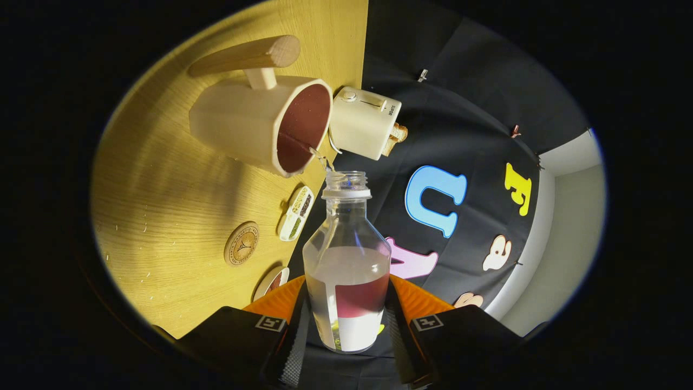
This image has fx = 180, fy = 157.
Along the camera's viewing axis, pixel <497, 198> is 72.4 cm out.
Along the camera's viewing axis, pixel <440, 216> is 71.0 cm out.
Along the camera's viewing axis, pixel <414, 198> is 71.6 cm out.
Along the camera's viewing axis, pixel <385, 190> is 71.8 cm out.
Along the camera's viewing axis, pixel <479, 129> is 75.8 cm out.
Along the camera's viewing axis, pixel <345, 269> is 9.4 cm out.
